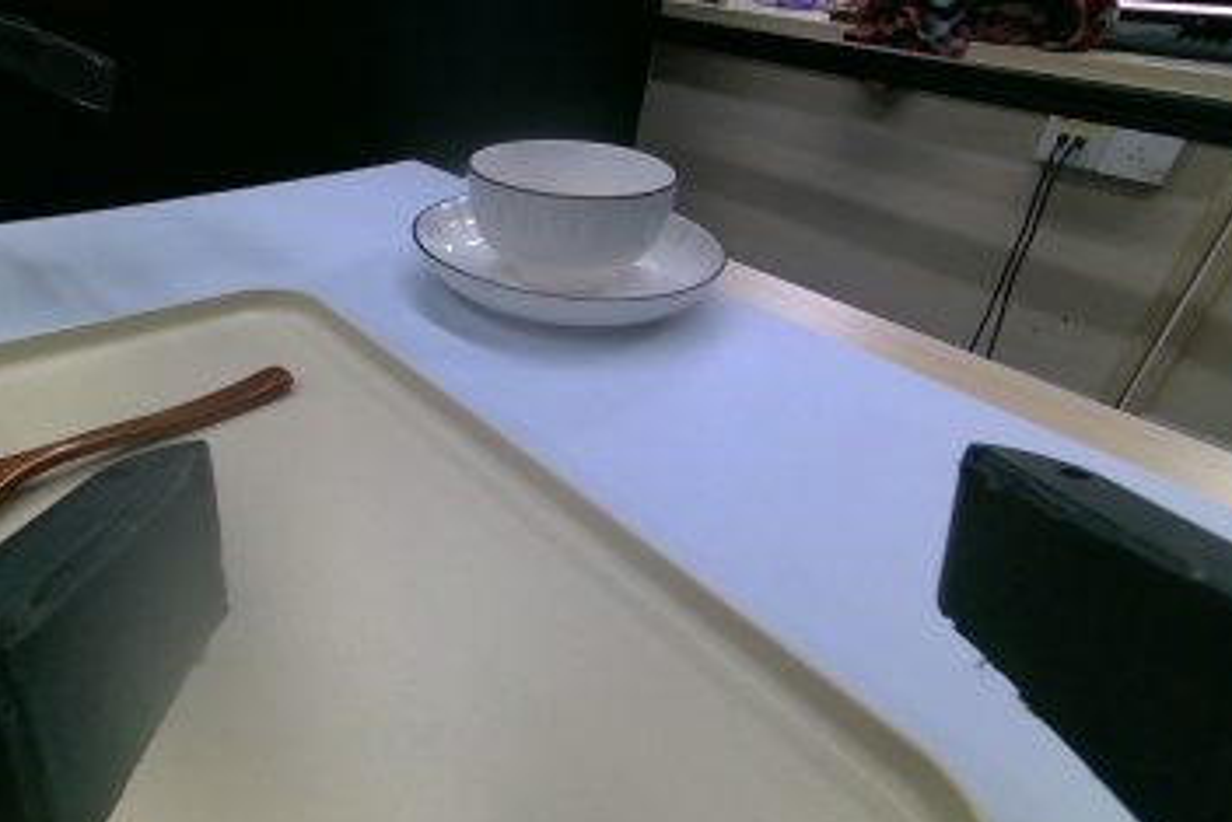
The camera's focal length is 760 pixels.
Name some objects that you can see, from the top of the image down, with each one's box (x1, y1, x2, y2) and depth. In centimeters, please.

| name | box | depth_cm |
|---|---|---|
| white power outlet | [1036, 115, 1113, 171] | 112.9 |
| white power outlet | [1096, 129, 1183, 185] | 111.4 |
| white bowl | [466, 140, 676, 294] | 37.5 |
| white saucer | [413, 196, 728, 325] | 44.8 |

